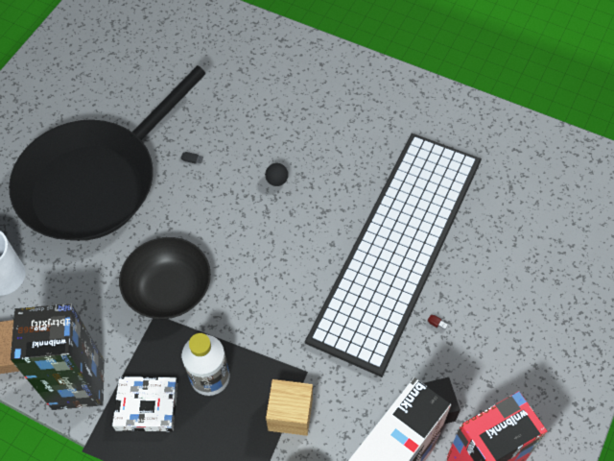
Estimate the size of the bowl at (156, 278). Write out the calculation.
True span: about 14.1 cm
Opposite edges: (119, 278), (209, 278)
Span in the image = 209 - 119 = 90 px
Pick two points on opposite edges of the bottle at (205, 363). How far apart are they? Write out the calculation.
True span: about 5.8 cm
Opposite edges: (186, 370), (225, 357)
Span in the image = sqrt((225 - 186)^2 + (370 - 357)^2) = 41 px
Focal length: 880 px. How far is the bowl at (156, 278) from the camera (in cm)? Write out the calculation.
Distance = focal length * true span / span in the image = 880 * 14.1 / 90 = 137.9 cm
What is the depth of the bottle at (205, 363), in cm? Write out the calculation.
Distance = focal length * true span / span in the image = 880 * 5.8 / 41 = 124.5 cm
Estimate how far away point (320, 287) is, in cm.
141.3
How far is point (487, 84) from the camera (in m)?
2.443
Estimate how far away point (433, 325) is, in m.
1.371
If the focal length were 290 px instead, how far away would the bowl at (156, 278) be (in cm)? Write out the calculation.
Distance = focal length * true span / span in the image = 290 * 14.1 / 90 = 45.4 cm
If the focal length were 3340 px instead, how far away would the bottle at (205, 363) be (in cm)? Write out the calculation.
Distance = focal length * true span / span in the image = 3340 * 5.8 / 41 = 472.5 cm
